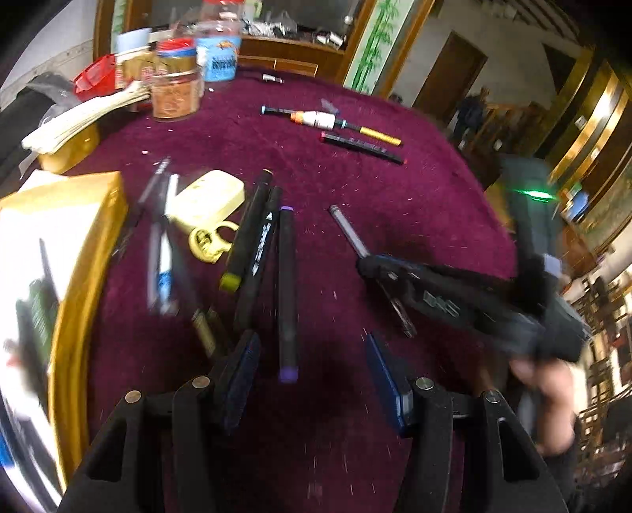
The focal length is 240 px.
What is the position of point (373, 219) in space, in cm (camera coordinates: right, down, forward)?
(6.6, -5.7, 25.7)

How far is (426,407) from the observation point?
6.2 cm

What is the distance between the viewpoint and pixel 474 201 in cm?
38.2

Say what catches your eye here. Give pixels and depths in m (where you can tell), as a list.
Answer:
- purple-capped marker (286, 288): 0.163 m
- black marker (261, 253): 0.179 m
- gold box (79, 237)
- yellow-capped marker (247, 233): 0.179 m
- pale yellow padlock (209, 205): 0.180 m

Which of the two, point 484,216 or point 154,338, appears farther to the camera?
point 484,216

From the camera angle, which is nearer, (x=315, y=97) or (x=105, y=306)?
(x=105, y=306)

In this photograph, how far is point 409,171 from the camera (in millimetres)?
357

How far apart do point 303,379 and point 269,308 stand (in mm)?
56

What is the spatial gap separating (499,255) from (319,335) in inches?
13.11

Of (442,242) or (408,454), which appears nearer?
(408,454)

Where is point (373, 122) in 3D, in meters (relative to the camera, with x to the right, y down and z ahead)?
(0.134, -0.329, 0.450)

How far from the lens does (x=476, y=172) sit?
2.201 metres

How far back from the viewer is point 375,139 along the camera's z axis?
390mm

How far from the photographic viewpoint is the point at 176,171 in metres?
0.221

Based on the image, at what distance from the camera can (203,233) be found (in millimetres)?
173

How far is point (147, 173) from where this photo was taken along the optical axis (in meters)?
0.210

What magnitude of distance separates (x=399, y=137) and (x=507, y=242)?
12.20 inches

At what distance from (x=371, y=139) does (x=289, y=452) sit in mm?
457
